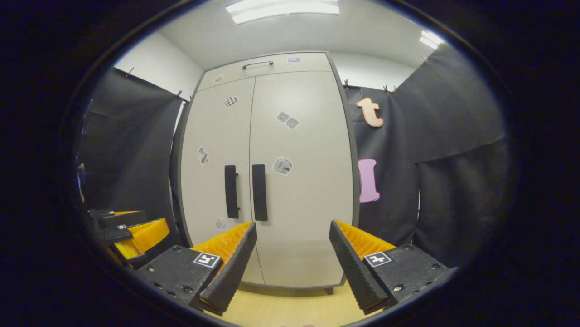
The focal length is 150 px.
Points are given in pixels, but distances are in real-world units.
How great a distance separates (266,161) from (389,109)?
3.834 ft

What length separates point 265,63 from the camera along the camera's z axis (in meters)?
0.404

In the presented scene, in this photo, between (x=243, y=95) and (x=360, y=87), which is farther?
(x=360, y=87)

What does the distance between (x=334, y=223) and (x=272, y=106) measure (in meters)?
0.362

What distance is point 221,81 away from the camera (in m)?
0.409

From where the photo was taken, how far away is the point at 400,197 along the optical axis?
80.6cm

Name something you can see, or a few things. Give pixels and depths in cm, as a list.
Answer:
- cabinet [299, 182]: 33.8 cm

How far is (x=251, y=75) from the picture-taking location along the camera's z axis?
0.400 metres

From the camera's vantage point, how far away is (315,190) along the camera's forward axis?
1.089ft

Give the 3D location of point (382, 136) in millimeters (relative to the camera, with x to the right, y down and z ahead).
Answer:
(670, -253, 884)

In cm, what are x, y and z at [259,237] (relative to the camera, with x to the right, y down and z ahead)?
(-8.2, 20.9, 33.5)

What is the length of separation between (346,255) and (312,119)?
1.122ft

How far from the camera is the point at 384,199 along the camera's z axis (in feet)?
2.722

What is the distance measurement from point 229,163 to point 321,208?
26.9 centimetres

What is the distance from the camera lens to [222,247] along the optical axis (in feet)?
0.287

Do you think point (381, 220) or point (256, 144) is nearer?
point (256, 144)

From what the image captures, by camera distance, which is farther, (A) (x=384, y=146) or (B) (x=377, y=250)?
(A) (x=384, y=146)

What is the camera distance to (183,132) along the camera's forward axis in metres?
0.378
